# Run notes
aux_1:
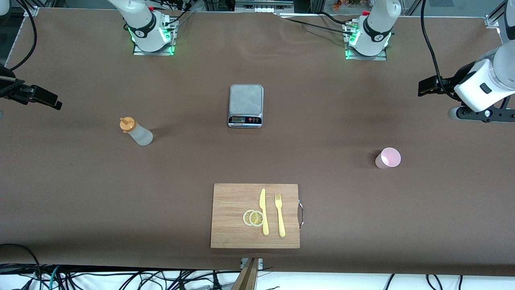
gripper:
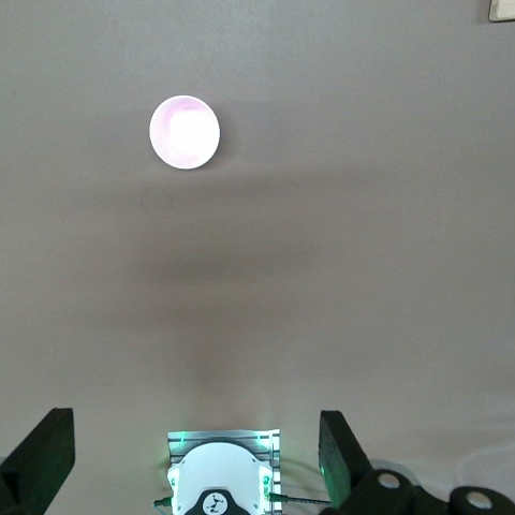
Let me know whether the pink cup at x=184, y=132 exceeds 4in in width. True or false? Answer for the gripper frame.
false

